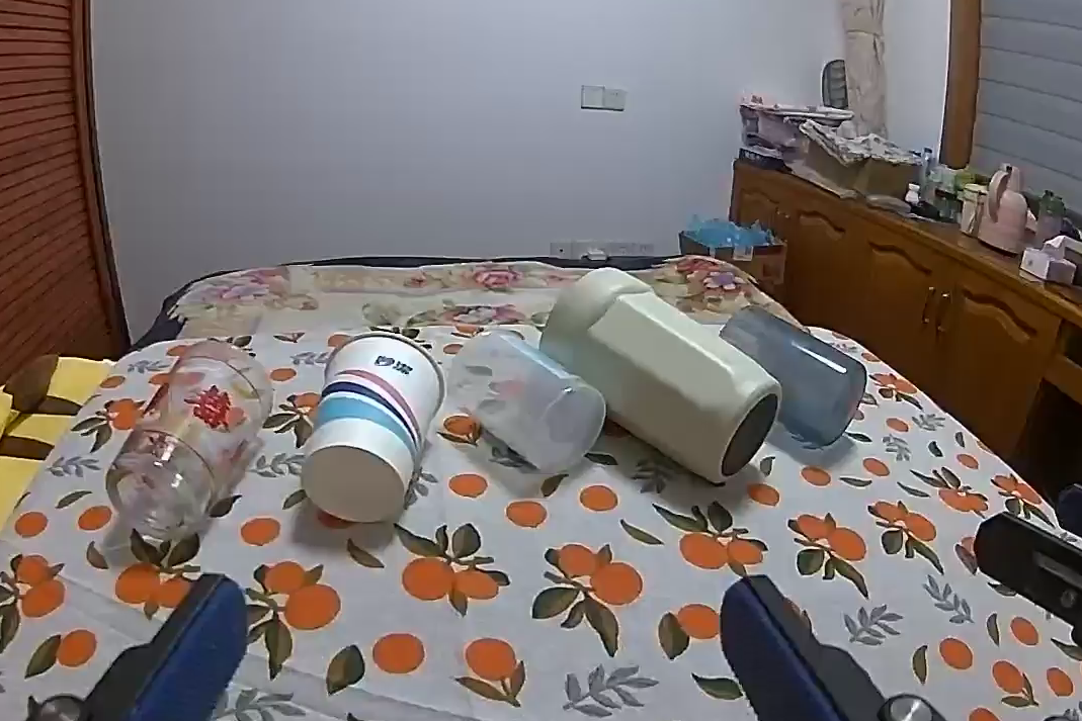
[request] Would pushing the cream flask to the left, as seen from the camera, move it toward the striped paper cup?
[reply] Yes
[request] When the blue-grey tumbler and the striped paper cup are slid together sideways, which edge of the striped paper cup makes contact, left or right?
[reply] Right
